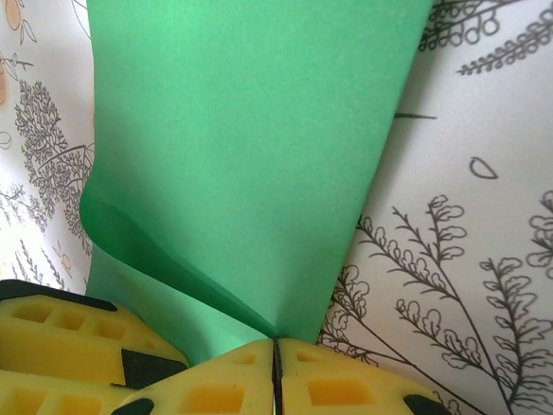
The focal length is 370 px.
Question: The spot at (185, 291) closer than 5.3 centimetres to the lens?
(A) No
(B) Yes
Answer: A

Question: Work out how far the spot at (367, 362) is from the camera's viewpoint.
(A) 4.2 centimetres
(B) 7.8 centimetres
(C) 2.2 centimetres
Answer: B

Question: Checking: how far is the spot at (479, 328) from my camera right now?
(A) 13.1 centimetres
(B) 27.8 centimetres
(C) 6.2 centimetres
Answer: C

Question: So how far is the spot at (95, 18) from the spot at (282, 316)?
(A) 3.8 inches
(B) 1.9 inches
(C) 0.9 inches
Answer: A

